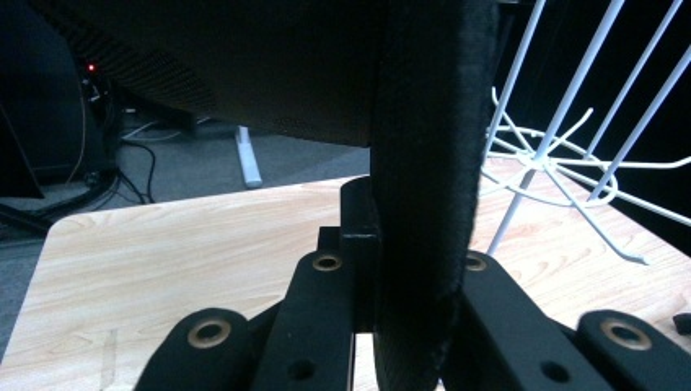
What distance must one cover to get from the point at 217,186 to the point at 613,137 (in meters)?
1.41

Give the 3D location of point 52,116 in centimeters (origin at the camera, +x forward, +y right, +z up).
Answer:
(114.9, -95.9, 26.0)

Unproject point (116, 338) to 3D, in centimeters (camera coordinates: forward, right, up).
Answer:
(31.8, -20.8, -12.9)

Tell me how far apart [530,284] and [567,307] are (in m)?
0.04

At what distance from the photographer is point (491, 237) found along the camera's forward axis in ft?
1.60

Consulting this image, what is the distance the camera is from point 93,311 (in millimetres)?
336

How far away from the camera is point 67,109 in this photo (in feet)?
3.79

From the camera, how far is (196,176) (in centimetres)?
151.4

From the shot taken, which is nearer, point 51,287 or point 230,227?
point 51,287

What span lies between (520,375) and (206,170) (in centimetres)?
164.5

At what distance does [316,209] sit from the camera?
19.55 inches

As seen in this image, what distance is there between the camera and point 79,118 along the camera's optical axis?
3.872 feet

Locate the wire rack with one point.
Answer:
[561,155]

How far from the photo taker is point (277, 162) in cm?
168.4

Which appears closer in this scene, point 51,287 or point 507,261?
point 51,287

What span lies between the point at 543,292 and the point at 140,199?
1.38m

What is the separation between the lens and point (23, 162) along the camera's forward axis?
109.3 centimetres

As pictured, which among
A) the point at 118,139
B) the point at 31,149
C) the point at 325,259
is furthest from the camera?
the point at 118,139
